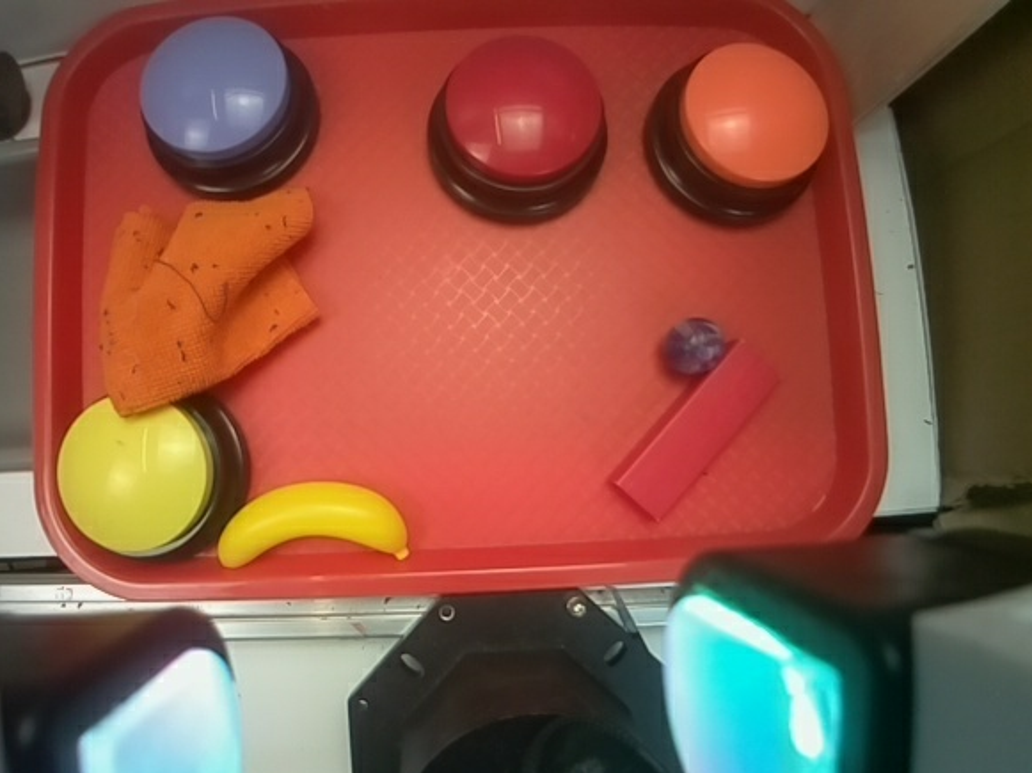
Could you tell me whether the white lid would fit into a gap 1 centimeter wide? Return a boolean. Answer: I can't answer that: there isn't a white lid in the photo.
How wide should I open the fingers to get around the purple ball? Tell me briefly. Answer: About 2.9 centimeters, judging by the image.
